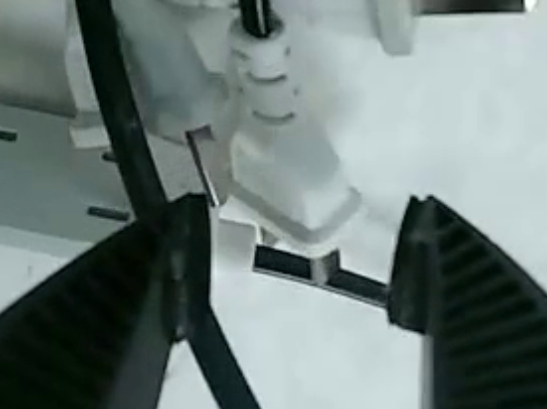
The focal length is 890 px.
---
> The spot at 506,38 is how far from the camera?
13.9 cm
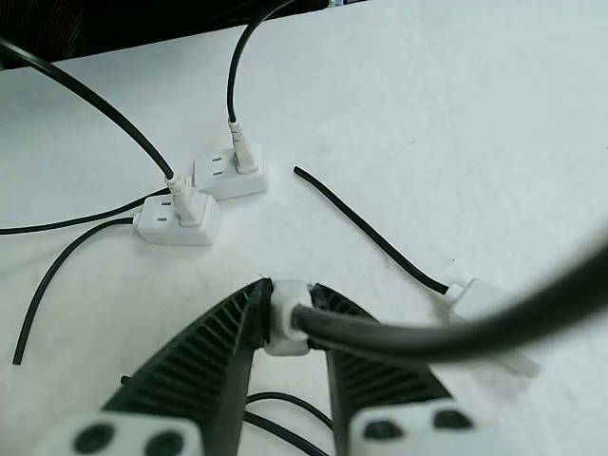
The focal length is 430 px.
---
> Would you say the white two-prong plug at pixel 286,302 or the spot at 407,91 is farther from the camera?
the spot at 407,91
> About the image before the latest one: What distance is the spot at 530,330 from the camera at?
10.4 cm
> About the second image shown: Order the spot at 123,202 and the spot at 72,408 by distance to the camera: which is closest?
the spot at 72,408
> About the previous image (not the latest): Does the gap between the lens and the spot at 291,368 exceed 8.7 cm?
yes
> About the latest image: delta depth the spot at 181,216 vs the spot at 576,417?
5.4 cm
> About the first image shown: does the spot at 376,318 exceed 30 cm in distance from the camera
no
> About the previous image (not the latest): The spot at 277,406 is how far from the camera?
21.0 cm
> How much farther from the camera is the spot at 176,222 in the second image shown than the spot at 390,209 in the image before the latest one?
10.1 cm
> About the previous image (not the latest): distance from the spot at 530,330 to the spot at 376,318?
8.3 cm
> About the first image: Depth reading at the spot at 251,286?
18.4 cm
